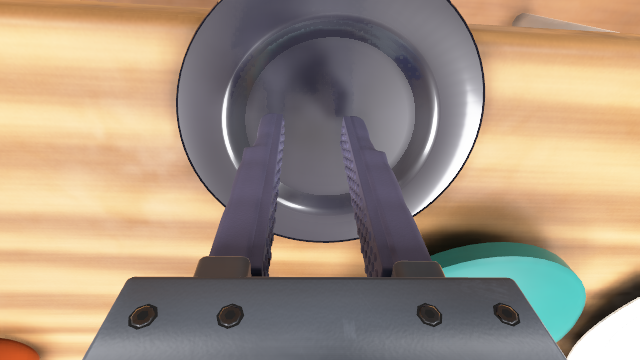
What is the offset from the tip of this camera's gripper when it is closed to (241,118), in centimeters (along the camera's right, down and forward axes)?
(-4.1, -0.8, 1.1)

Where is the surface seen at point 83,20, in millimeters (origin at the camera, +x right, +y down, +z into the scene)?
(-117, -79, 153)

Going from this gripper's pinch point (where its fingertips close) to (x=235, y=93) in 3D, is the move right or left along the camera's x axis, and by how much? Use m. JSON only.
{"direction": "left", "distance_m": 0.041}

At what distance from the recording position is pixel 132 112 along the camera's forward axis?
180 millimetres

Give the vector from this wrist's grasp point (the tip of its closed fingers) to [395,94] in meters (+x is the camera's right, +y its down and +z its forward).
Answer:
(0.047, -0.021, 0.009)

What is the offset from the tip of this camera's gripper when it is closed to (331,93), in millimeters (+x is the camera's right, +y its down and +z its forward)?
(10, -21, 7)

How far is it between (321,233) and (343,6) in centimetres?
14.2

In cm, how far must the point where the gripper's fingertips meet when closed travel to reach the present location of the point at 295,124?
2.1

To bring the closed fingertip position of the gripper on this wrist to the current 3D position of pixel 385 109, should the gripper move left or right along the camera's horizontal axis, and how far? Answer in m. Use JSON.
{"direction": "right", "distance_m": 0.042}

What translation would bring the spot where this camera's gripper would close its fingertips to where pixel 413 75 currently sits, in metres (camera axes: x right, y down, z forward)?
(0.054, -0.029, 0.000)

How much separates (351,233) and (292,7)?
0.146 metres

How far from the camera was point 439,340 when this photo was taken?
54 millimetres

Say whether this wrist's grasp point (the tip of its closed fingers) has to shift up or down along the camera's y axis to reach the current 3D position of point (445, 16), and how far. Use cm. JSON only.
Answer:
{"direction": "up", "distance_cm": 4.9}

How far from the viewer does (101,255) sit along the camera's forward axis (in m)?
0.245

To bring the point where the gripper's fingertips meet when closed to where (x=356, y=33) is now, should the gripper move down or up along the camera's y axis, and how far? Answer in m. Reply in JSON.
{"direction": "up", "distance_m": 0.045}

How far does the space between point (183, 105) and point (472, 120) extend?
0.159 metres

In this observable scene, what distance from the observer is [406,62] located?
16.1 cm

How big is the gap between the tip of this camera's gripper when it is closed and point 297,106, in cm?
2.0

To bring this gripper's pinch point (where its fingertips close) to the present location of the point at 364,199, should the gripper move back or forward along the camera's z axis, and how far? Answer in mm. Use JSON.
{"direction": "back", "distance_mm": 61}

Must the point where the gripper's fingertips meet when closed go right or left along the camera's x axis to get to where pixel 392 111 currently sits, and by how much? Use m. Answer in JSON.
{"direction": "right", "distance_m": 0.046}
